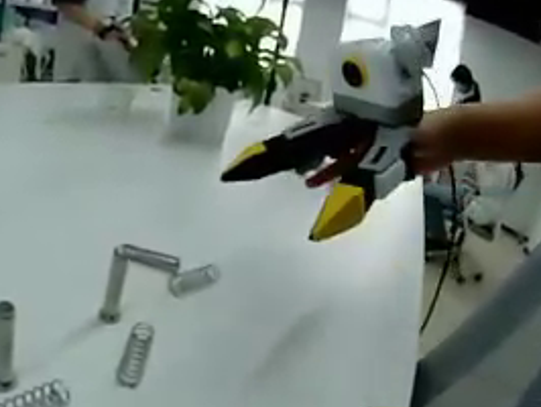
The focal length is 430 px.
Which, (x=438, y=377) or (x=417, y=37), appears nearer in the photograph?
(x=417, y=37)

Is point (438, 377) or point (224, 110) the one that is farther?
point (224, 110)

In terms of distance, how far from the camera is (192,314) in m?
0.328

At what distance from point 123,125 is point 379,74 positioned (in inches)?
27.04

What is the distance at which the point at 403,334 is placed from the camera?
1.309ft

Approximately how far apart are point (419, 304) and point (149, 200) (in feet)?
1.157

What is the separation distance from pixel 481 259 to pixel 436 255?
766 mm

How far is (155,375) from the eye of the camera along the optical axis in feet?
0.824

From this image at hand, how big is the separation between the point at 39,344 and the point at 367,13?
17.973 ft

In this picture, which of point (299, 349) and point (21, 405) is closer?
point (21, 405)

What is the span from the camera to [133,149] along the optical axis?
2.343ft

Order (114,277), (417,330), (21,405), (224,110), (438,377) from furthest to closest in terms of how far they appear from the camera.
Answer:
(224,110) > (417,330) > (438,377) > (114,277) > (21,405)

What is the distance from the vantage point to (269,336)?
33.2 centimetres

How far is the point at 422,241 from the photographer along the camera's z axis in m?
0.706

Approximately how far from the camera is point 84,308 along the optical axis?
28.8 centimetres

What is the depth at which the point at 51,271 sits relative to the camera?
313mm

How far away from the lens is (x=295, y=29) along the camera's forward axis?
5.194 metres

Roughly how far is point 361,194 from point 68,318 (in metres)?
0.215

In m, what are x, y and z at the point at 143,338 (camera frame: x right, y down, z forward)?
(-0.082, 0.091, 0.269)

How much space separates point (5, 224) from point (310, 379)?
12.21 inches

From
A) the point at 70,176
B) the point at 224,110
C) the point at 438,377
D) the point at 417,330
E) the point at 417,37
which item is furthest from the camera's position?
the point at 224,110

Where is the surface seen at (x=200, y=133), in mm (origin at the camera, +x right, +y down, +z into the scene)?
(-147, -150, 904)

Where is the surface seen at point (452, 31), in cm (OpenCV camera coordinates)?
(227.3, -191.1, 445.8)
